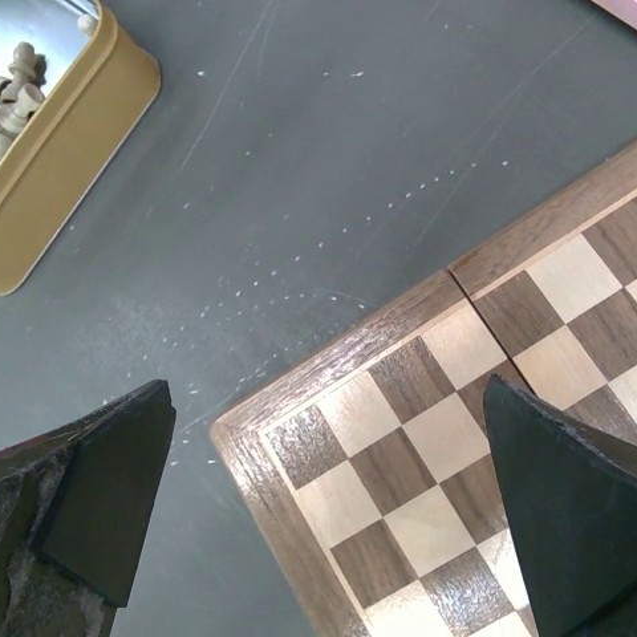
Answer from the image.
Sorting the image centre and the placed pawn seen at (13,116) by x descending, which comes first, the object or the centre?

the centre

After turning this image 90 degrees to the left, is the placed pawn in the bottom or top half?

bottom

